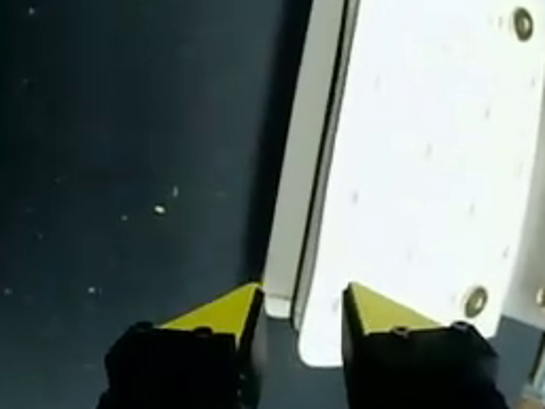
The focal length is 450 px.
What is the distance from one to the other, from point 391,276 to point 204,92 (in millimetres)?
115

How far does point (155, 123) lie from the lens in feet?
0.582

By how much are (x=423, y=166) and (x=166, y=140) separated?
110 mm

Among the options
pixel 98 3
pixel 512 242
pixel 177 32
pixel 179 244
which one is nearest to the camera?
pixel 98 3

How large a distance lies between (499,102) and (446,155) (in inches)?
1.70

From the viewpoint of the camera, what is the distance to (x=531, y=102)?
20.5 cm

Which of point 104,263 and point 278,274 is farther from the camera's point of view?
point 278,274

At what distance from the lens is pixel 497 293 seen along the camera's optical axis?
0.227m

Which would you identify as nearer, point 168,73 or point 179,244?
point 168,73

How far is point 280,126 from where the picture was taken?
21.3 cm

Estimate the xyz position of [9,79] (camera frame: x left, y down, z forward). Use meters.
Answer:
(0.097, -0.041, 0.140)

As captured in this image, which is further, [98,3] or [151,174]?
[151,174]

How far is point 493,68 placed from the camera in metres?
0.191

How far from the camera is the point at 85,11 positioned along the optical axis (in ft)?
0.489

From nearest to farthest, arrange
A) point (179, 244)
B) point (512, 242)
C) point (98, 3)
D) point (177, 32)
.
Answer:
point (98, 3) < point (177, 32) < point (179, 244) < point (512, 242)

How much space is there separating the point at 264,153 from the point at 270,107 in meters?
0.022

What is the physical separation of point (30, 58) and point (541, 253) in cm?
28.8

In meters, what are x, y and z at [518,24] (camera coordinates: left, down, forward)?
(-0.125, -0.087, 0.190)

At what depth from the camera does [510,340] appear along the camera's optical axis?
461 millimetres

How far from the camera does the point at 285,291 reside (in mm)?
200

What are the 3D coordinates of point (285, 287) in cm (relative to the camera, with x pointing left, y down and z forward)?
(-0.5, 3.7, 20.0)

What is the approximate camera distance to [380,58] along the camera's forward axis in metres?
0.168

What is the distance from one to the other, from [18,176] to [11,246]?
2.8 cm
